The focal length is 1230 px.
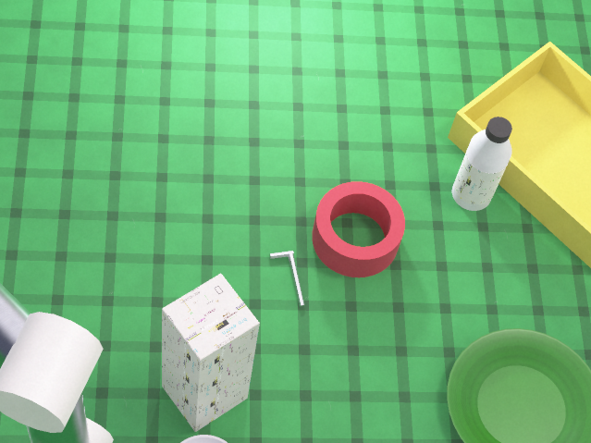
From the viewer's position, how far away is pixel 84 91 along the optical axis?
64.15 inches

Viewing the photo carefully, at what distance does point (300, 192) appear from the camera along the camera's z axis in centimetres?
158.3

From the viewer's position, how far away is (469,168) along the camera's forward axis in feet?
5.014

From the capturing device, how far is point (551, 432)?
1.446 m

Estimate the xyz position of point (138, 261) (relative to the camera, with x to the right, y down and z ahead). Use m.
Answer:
(-0.193, 0.049, 1.512)

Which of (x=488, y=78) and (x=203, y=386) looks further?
(x=488, y=78)

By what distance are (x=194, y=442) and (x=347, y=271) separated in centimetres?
29.0

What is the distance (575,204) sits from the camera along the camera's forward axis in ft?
5.284

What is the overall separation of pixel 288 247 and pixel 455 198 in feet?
0.764

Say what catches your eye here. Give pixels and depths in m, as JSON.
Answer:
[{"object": "bottle", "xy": [483, 166], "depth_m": 1.505}, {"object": "plate", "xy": [525, 403], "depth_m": 1.461}]

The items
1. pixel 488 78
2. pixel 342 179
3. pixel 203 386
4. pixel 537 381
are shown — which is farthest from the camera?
pixel 488 78

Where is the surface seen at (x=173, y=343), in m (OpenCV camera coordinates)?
(-0.128, 0.128, 1.286)

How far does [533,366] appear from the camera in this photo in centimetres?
148.5

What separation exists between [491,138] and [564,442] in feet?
1.219

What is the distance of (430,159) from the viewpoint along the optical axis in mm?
1628

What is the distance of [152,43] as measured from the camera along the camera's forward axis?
1679 millimetres

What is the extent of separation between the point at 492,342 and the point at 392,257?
0.533 ft

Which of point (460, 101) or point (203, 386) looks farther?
point (460, 101)
